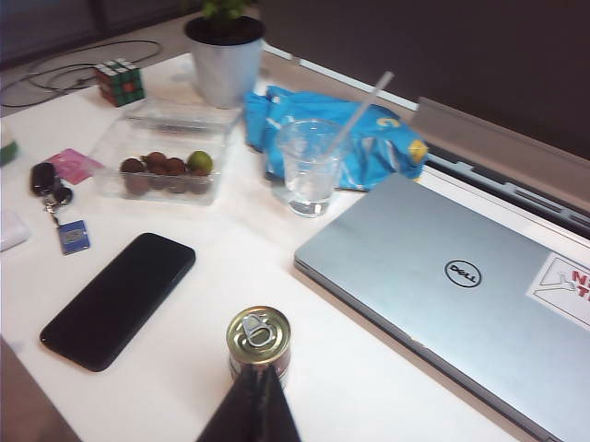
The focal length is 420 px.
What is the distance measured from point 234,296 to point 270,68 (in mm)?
590

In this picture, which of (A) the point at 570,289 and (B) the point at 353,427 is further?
(A) the point at 570,289

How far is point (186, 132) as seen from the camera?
2.264ft

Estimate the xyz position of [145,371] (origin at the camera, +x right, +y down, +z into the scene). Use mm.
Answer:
(-146, 144, 398)

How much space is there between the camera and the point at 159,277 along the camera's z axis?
465 millimetres

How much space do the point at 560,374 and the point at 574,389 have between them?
1.6 centimetres

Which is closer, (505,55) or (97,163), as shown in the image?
(97,163)

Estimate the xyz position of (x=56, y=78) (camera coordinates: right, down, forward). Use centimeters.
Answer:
(-121.3, -70.3, 209.7)

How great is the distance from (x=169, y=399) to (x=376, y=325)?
8.51 inches

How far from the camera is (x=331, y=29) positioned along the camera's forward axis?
2.671 feet

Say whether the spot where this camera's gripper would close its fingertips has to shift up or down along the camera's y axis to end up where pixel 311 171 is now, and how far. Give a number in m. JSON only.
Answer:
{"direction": "up", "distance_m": 0.095}

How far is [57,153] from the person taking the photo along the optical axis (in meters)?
0.639

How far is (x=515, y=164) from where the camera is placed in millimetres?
661

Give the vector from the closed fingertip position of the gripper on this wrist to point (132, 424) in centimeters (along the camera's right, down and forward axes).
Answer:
(-13.5, 14.0, 26.6)

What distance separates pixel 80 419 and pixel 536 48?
0.711 meters

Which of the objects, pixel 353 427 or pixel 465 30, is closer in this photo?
pixel 353 427

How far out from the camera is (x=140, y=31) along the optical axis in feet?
8.510

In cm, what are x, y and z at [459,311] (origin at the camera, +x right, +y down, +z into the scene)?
(16.6, 9.6, 44.0)

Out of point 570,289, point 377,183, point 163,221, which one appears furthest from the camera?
point 377,183

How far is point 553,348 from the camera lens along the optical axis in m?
0.413

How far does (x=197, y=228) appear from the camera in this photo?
539 mm

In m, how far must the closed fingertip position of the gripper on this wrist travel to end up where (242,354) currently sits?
0.258

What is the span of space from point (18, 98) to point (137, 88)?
1594 mm

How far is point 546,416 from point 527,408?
0.016 meters

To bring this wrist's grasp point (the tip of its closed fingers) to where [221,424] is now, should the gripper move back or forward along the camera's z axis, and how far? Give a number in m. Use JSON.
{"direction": "back", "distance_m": 0.017}

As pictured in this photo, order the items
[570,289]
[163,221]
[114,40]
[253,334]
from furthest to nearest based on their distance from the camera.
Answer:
[114,40] > [163,221] > [570,289] > [253,334]

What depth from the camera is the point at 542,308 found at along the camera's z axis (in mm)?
448
